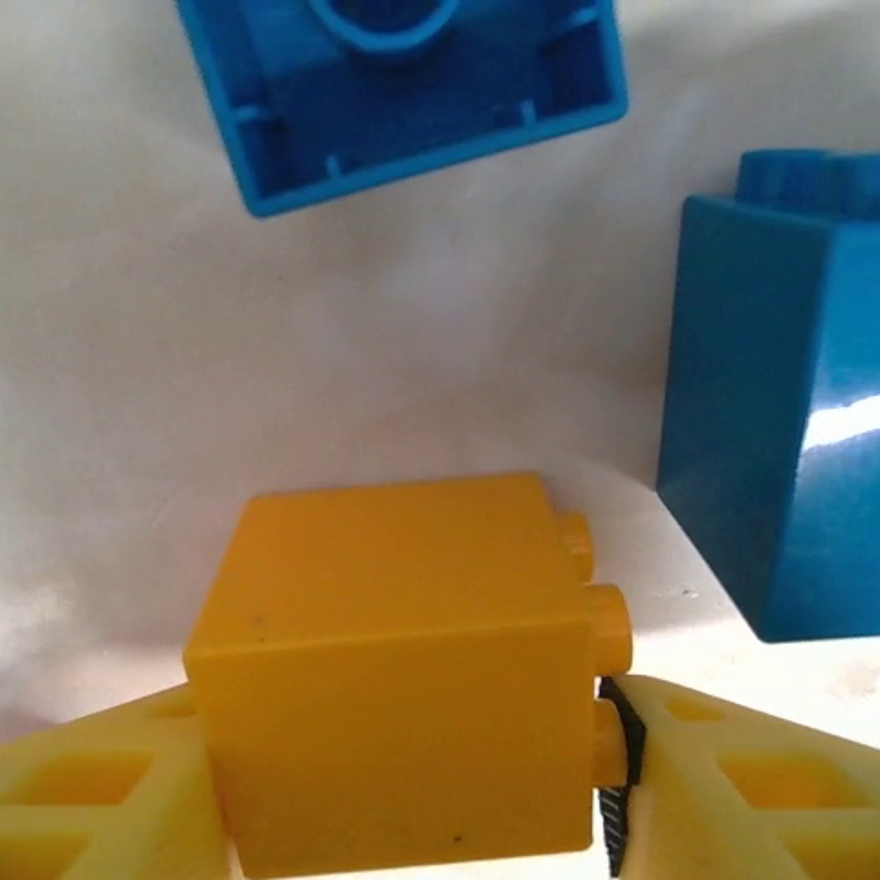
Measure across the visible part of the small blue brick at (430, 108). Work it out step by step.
Real size ≈ 3.2 cm
Endpoints: (213, 108), (626, 108)
Size in the image = 626 − 213 = 413 px
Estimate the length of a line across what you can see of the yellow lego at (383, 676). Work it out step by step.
Real size ≈ 4.5 cm
Endpoints: (195, 693), (630, 655)
Size in the image = √((630 − 195)² + (693 − 655)²) = 437 px
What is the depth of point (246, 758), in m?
0.070
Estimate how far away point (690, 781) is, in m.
0.064
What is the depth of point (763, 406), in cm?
6.5
